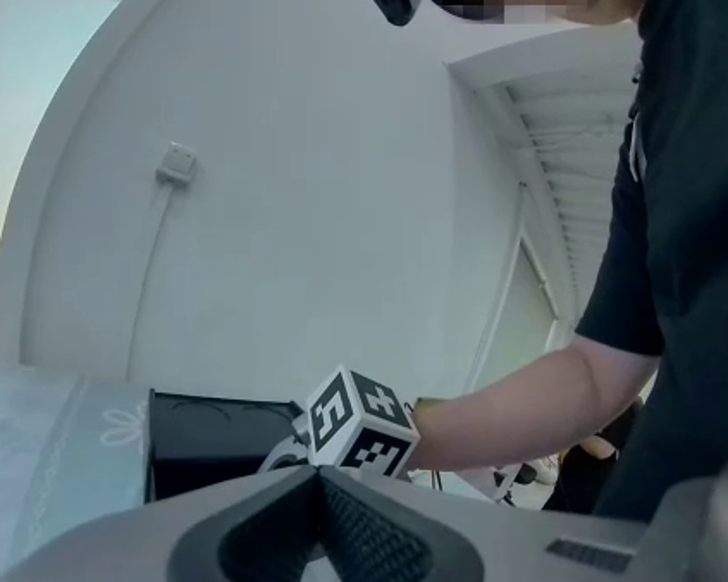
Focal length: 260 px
(1) Camera-to-point (336, 448) range? (in millimetres)
Solution: Around 154mm.
(2) Which one is deeper in the image, point (326, 451) or point (486, 266)?
Solution: That's point (486, 266).
(3) Between point (200, 322) and point (467, 248), which is nearer the lens?
Solution: Point (200, 322) is nearer.
(4) what is distance between point (336, 448) and point (486, 266)
(in millimetres)
Solution: Looks like 1756mm.
(5) the depth at point (264, 200)? (in millimetres)
Solution: Point (264, 200) sits about 704mm away.
(6) the depth at point (289, 117)? (in millimetres)
Solution: Somewhere near 726mm.
